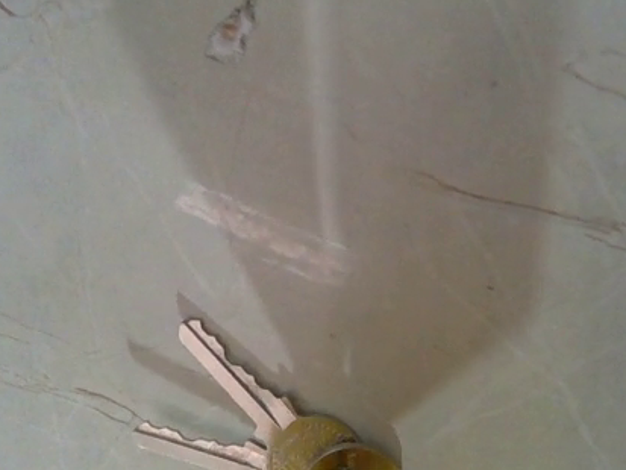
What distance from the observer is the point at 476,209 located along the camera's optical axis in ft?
0.26

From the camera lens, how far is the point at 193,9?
0.280 ft

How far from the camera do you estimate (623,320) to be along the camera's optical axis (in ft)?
0.25

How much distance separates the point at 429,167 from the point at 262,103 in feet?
0.08

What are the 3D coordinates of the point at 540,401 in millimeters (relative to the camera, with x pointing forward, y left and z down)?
(82, -33, 24)

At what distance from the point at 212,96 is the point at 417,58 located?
30 millimetres

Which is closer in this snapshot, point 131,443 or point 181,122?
point 181,122

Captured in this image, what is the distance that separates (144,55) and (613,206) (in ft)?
0.22

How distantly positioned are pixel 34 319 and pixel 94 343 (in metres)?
0.01

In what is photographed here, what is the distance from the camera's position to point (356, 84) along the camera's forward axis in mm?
80

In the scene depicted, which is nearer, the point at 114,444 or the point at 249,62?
the point at 249,62

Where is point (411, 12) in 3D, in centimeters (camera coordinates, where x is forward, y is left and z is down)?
(7.5, -1.2, -2.8)

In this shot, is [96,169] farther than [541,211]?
Yes

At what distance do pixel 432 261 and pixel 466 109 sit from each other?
0.02 m

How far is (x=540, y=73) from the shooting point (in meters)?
0.07

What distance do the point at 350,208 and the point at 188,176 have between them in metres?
0.03

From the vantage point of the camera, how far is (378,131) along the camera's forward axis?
0.08 m

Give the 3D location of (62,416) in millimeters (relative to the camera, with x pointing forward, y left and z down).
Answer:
(117, 49, 36)

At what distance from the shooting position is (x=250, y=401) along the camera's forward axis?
0.329 ft

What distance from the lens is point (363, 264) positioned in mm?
87

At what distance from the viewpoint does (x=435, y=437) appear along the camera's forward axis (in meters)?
0.09
